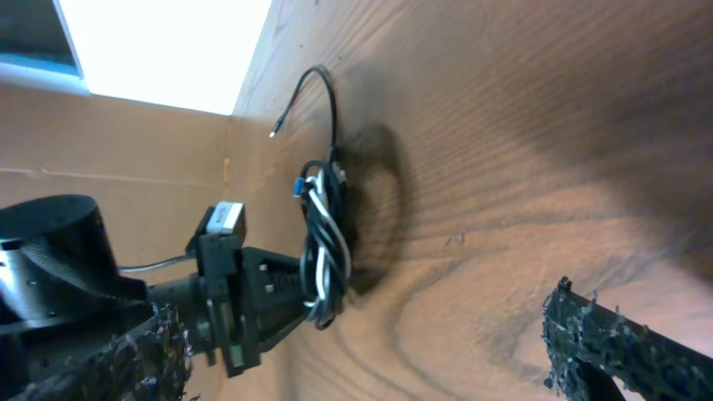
- Check whether the distance from the camera to the surface at (553,107) exceeds 7 cm.
- Yes
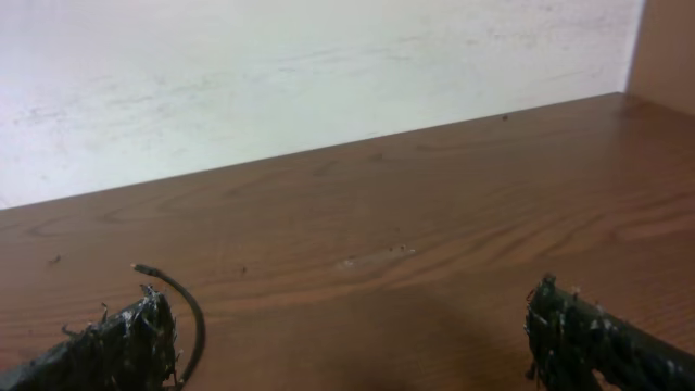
- Check whether the distance from the camera to the surface at (285,140) exceeds 100 cm.
- No
